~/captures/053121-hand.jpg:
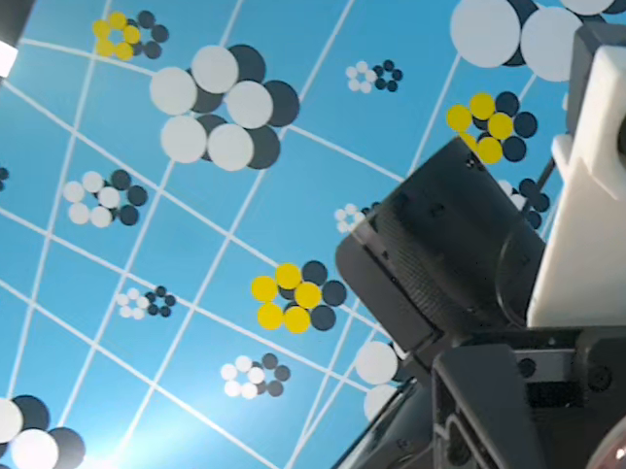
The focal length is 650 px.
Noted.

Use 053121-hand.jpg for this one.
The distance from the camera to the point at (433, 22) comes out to 0.791 m.
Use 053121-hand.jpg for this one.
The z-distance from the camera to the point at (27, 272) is 0.900 m.
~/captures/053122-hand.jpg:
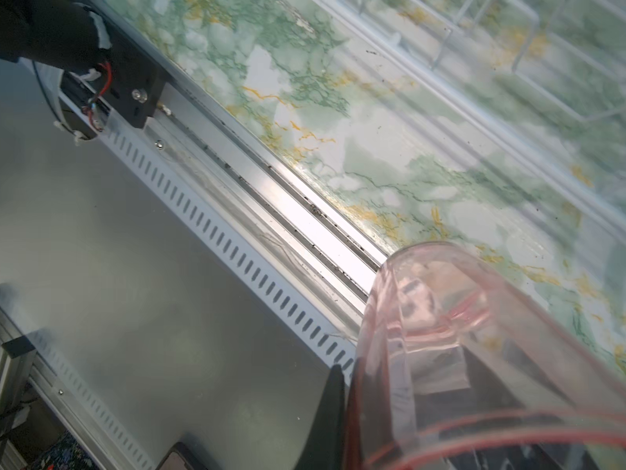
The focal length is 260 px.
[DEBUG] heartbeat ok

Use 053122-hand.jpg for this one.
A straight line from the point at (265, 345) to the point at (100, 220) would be 0.271 m long.
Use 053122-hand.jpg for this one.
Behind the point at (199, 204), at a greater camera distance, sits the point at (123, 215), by 0.052 m.
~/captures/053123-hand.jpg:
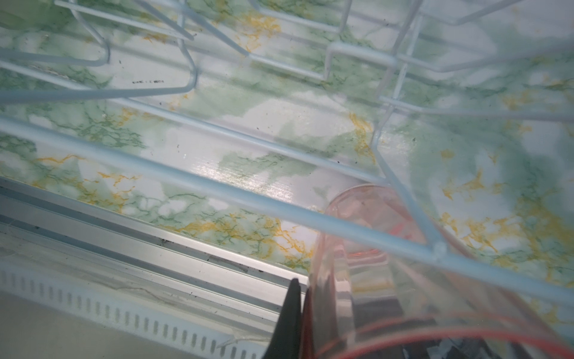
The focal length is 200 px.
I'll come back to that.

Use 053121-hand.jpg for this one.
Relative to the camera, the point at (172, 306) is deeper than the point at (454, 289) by 0.602 m.
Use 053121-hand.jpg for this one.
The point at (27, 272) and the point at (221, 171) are 0.228 m apart.
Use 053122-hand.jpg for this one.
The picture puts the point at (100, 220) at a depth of 0.382 m.
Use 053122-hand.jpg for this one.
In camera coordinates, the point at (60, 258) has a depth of 0.431 m.
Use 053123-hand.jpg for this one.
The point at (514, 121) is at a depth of 0.147 m.
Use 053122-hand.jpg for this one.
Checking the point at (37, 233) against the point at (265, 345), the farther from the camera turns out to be the point at (37, 233).
